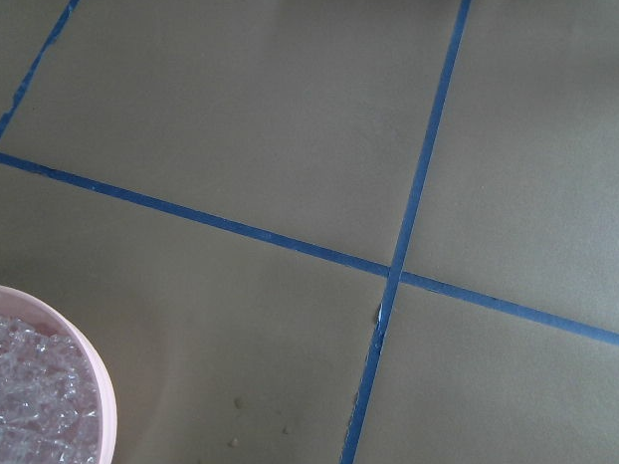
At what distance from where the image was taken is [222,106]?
0.458 metres

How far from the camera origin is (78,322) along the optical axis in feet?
1.293

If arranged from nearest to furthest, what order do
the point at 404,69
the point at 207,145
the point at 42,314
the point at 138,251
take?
the point at 42,314 < the point at 138,251 < the point at 207,145 < the point at 404,69

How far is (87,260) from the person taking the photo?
0.410m

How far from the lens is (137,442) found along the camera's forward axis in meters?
0.367

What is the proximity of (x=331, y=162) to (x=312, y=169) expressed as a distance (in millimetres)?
20

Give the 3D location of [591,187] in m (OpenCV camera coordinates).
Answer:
(0.271, -0.043, 0.439)

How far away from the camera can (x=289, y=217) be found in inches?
16.74

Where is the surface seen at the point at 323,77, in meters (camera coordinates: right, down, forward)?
(0.015, -0.158, 0.470)

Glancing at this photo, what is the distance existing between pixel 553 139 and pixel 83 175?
45.6cm

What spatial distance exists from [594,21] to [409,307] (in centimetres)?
38.2

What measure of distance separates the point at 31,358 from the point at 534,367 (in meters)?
0.403

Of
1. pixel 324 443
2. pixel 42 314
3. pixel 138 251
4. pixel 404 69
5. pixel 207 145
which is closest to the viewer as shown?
pixel 42 314

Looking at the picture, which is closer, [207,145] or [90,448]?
[90,448]

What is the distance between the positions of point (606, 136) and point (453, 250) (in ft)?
0.664

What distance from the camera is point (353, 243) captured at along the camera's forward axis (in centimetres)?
41.9

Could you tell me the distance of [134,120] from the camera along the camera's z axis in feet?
1.483

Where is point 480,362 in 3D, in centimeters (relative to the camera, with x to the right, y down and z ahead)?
(14.5, 11.1, 39.0)

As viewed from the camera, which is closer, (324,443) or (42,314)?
(42,314)

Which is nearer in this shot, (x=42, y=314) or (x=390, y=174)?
(x=42, y=314)

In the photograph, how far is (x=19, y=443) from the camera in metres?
0.329

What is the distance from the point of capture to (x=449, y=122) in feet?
1.498

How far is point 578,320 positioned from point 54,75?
21.72 inches
